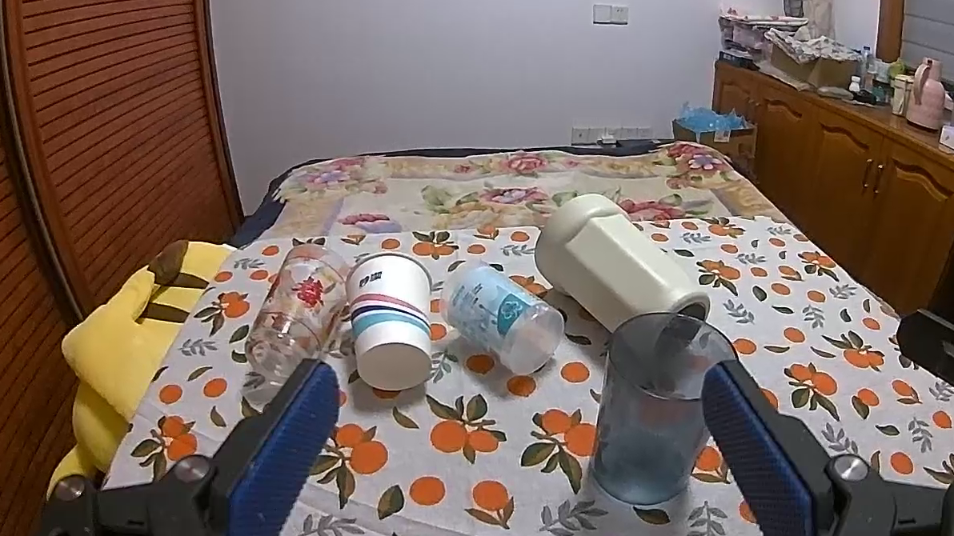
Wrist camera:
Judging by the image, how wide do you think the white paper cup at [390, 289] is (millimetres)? ~54 mm
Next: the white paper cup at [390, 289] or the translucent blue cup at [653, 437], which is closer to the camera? The translucent blue cup
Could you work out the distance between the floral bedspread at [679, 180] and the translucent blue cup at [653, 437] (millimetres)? ~1258 mm
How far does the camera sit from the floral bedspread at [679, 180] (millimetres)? ~1384 mm
